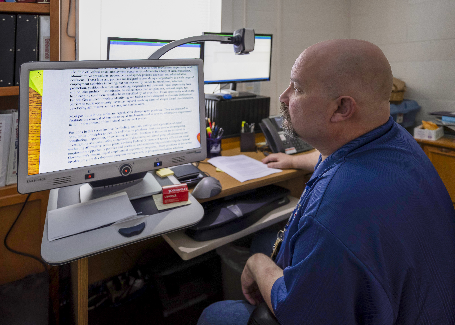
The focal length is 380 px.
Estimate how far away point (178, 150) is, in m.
1.229
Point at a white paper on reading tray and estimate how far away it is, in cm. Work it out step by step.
Pixel: (88, 215)
Edges: (47, 227), (130, 203)
Size in the image = √((130 − 47)² + (227 − 203)²) = 86 px
True size ≈ 24.2 cm
Depth = focal length × true size ÷ size in the image = 380 × 24.2 ÷ 86 = 106.9 cm
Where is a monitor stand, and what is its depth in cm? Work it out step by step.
Pixel: (120, 185)
Edges: (79, 191), (158, 182)
Size in the image = √((158 − 79)² + (191 − 182)²) = 80 px
True size ≈ 25.7 cm
Depth = focal length × true size ÷ size in the image = 380 × 25.7 ÷ 80 = 122.1 cm
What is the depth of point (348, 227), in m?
0.769
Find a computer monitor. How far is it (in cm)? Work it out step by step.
Pixel: (108, 120)
Edges: (19, 134), (203, 103)
Size in the image = √((203 − 19)² + (134 − 103)²) = 187 px
True size ≈ 53.5 cm
Depth = focal length × true size ÷ size in the image = 380 × 53.5 ÷ 187 = 108.7 cm
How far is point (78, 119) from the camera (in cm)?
105.9
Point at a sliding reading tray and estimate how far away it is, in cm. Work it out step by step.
Pixel: (112, 232)
Edges: (42, 238), (203, 212)
Size in the image = √((203 − 42)² + (238 − 212)²) = 163 px
True size ≈ 44.6 cm
Depth = focal length × true size ÷ size in the image = 380 × 44.6 ÷ 163 = 104.0 cm
